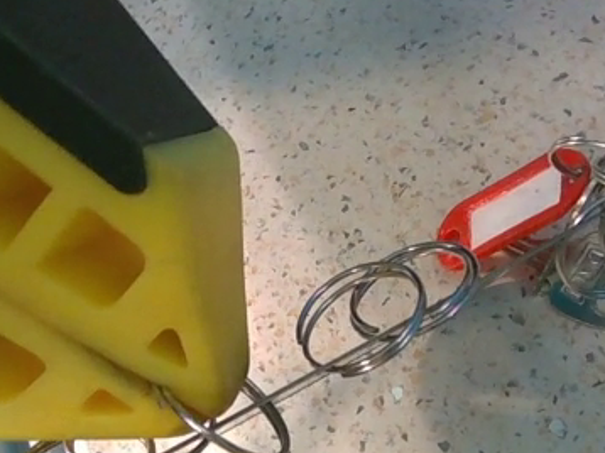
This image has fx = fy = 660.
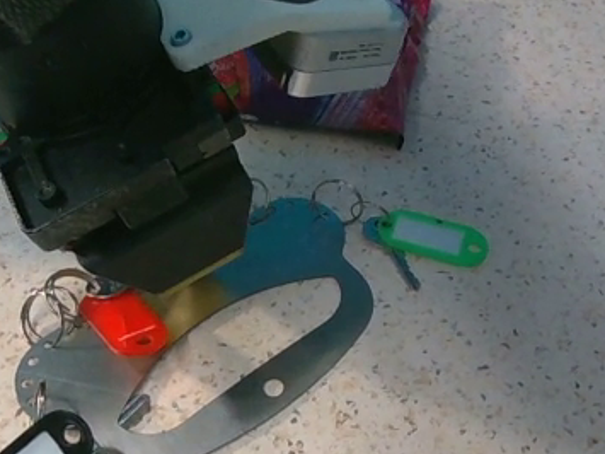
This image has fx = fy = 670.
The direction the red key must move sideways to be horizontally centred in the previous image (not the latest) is left.
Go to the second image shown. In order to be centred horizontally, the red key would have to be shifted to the right.
